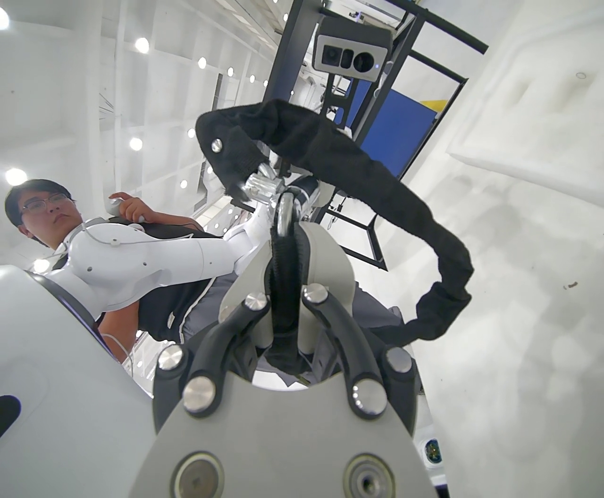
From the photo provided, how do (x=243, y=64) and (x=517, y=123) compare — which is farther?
(x=243, y=64)

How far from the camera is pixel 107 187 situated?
12.363 ft

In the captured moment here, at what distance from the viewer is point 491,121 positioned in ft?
1.02

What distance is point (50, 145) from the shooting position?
279.5 centimetres

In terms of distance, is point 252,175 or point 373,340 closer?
point 373,340

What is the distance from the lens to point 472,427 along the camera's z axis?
21.9cm

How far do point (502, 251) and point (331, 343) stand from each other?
0.32m

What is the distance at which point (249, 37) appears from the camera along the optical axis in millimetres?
5477

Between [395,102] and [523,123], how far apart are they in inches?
66.65

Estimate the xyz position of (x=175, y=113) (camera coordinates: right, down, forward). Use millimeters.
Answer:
(-2412, -2578, 4509)

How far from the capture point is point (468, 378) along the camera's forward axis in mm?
247

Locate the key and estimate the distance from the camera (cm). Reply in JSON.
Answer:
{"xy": [286, 212], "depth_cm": 12.0}

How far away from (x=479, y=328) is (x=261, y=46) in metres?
7.85

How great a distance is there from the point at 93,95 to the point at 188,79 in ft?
6.54

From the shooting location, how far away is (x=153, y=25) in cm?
339.3

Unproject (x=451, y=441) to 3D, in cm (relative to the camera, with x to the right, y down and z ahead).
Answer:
(17.7, 22.6, 23.2)

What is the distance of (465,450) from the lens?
0.703 ft

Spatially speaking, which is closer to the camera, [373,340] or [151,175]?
[373,340]
